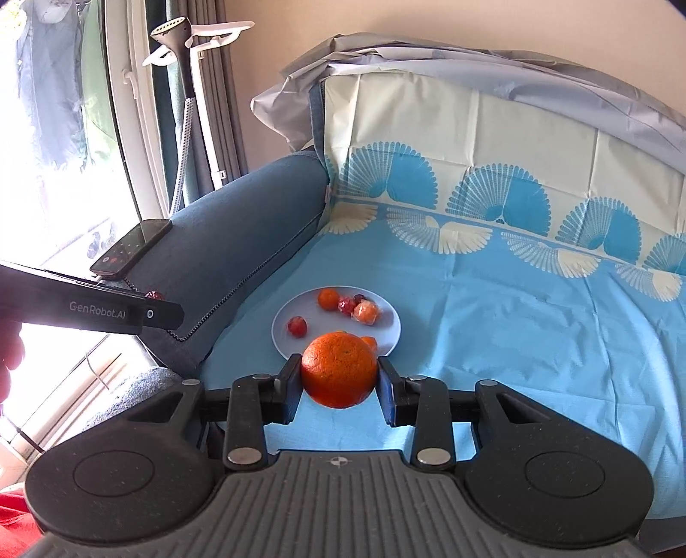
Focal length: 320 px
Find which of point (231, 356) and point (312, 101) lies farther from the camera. point (312, 101)
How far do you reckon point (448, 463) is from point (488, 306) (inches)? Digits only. 21.2
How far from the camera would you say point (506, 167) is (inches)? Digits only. 26.1
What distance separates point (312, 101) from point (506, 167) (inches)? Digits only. 21.1
